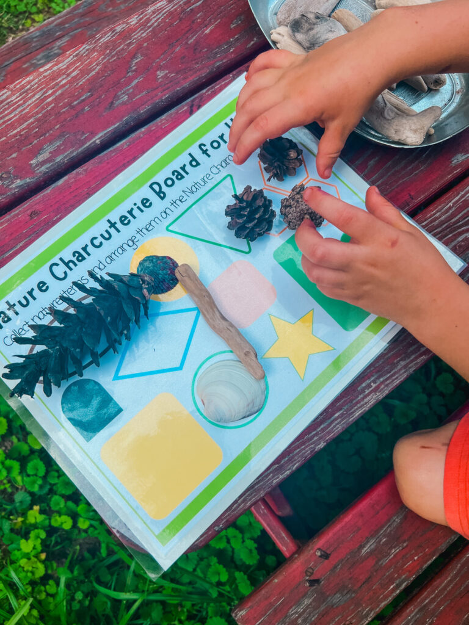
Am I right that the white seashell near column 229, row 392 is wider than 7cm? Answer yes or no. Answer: No
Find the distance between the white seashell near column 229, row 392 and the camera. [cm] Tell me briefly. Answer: The camera is separated from the white seashell near column 229, row 392 by 36cm.
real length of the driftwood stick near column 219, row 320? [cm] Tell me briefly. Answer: The length of the driftwood stick near column 219, row 320 is about 10cm.
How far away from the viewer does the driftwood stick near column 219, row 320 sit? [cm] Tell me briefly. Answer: The distance from the camera to the driftwood stick near column 219, row 320 is 37cm.
